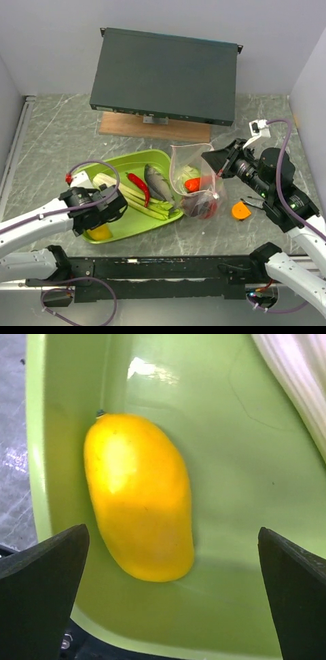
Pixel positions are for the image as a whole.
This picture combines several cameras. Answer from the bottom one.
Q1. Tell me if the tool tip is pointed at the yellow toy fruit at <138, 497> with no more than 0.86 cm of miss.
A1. No.

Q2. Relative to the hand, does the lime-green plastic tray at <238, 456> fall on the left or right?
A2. Right, that's it.

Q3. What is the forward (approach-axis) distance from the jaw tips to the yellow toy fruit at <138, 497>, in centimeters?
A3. Close to 2.4 cm.

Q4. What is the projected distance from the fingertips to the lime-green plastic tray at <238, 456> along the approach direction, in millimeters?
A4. Around 82 mm forward.

